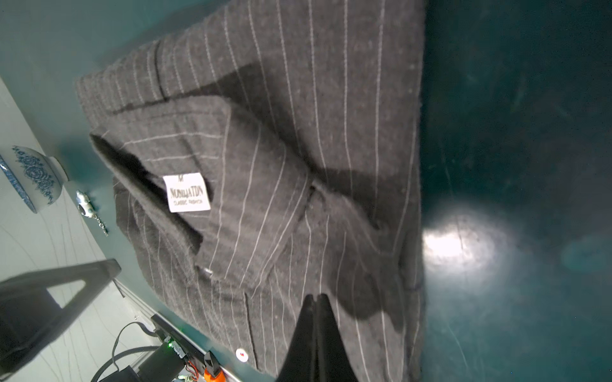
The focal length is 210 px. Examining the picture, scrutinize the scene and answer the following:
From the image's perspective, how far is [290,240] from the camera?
0.114 meters

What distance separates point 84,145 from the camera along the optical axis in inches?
11.57

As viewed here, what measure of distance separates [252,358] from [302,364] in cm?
14.5

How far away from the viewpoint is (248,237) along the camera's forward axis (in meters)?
0.117

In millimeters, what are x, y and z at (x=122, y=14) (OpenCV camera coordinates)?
(-128, -109, 145)

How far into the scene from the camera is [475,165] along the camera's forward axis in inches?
3.04

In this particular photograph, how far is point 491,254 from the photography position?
0.280 feet

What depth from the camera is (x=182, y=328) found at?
402 mm

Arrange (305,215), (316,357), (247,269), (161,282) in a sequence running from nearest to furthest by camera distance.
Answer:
1. (316,357)
2. (305,215)
3. (247,269)
4. (161,282)

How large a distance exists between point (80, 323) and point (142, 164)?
730 millimetres

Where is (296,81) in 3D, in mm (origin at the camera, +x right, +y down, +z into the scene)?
(-5, -36, 78)

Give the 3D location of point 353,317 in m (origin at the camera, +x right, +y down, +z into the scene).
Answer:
(0.020, 0.059, 0.103)

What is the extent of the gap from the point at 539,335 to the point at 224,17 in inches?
6.72

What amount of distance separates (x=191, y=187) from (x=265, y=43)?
3.28 inches

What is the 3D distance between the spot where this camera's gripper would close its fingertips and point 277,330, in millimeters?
67

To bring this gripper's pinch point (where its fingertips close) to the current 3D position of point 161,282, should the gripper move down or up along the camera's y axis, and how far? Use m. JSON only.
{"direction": "down", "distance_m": 0.035}

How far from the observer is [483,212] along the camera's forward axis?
0.267 feet

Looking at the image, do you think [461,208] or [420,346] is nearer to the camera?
[461,208]

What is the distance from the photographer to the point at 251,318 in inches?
6.04

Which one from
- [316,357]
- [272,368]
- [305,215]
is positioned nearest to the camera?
[316,357]

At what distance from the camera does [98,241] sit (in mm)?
520

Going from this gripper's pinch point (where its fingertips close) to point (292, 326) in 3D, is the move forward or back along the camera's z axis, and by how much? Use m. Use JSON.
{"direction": "forward", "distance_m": 0.040}

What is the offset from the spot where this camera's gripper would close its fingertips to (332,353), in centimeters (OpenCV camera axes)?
(0.7, -0.4, -3.1)

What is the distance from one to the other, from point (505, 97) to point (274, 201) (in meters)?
0.090

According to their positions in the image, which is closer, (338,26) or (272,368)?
(338,26)

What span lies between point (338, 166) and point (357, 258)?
0.041m
